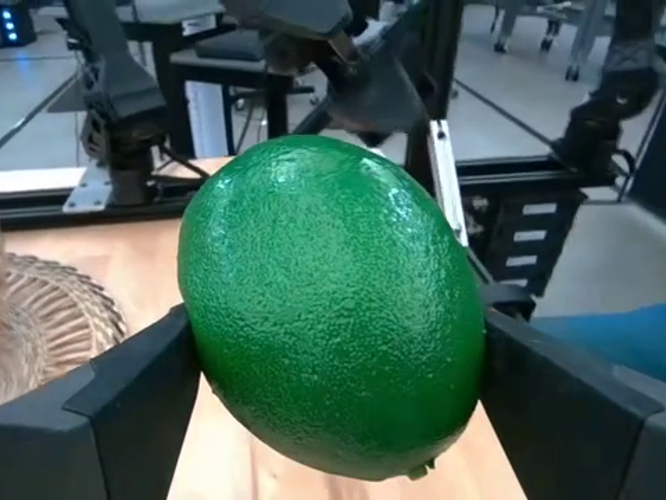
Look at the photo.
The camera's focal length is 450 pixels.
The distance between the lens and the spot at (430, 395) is 84 millimeters.
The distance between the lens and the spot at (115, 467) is 63 millimeters.
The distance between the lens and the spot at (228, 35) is 1015 millimeters.
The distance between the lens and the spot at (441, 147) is 527 millimeters.
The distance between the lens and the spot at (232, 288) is 86 millimeters.
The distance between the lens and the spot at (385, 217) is 89 millimeters.
